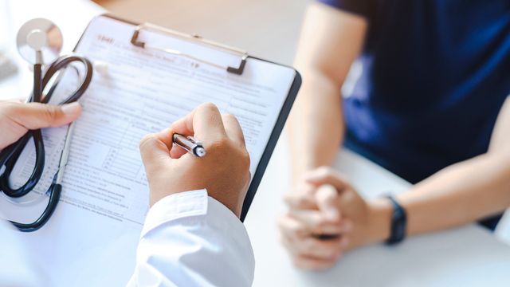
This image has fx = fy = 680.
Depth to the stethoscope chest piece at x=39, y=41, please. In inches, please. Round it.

28in.

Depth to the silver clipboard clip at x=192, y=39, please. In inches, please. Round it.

27in.

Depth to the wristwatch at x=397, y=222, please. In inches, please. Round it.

30in.

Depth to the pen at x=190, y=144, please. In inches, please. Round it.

23in.

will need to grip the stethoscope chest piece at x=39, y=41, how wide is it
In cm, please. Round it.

5cm.

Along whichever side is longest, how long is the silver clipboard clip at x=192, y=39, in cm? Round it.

12cm.

